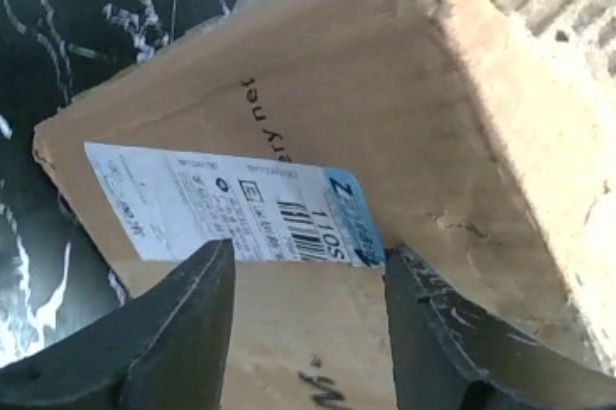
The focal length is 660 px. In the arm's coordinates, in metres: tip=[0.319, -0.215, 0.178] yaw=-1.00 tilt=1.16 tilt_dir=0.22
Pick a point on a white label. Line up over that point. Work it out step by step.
White label: at (230, 205)
Going straight down, the gripper lands at: (67, 270)
Error right in the image ≈ 0.002 m
Error up in the image ≈ 0.016 m
Image right, in the arm's axes = (cos(yaw), sin(yaw)) = (cos(-1.00), sin(-1.00)) = (0.540, -0.841)
Image up, in the arm's axes = (-sin(yaw), cos(yaw)) = (0.841, 0.540)
Move = error right * image right + error up * image up = 0.002 * (0.540, -0.841) + 0.016 * (0.841, 0.540) = (0.015, 0.007) m
New position = tip + move = (0.319, -0.215) + (0.015, 0.007) = (0.334, -0.208) m
Length of the move = sqrt(0.015^2 + 0.007^2) = 0.017 m
Already lined up (within 0.02 m)? 0.017 < 0.02, so yes
